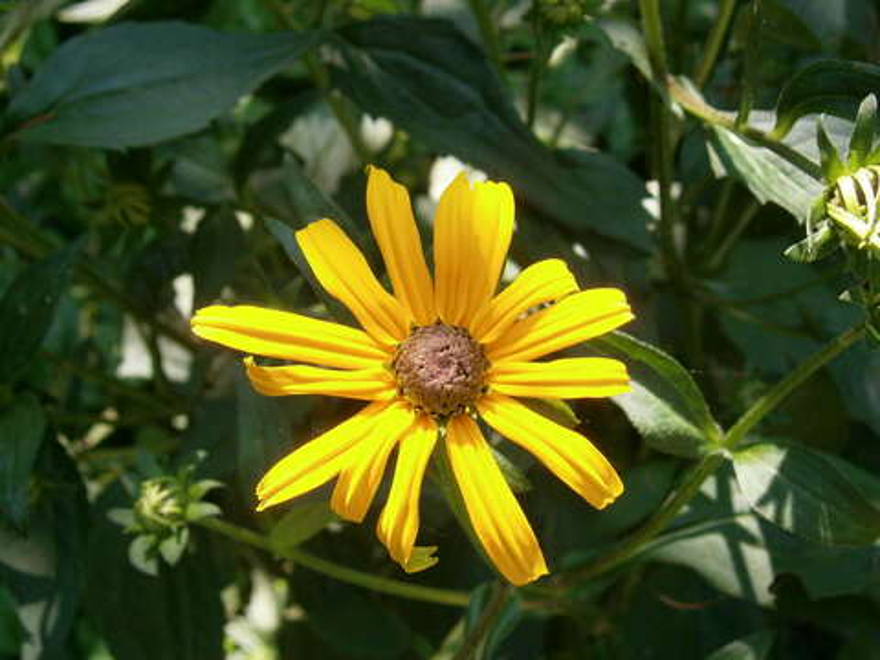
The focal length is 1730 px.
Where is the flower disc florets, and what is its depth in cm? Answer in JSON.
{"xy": [440, 369], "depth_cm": 25.0}
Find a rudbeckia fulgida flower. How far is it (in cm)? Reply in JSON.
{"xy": [435, 369], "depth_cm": 25.1}
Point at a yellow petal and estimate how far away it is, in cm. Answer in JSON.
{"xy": [288, 336], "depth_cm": 24.3}
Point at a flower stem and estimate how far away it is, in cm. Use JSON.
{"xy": [338, 569], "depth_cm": 28.2}
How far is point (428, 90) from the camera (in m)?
0.306
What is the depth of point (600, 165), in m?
0.321
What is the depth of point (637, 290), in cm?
31.0
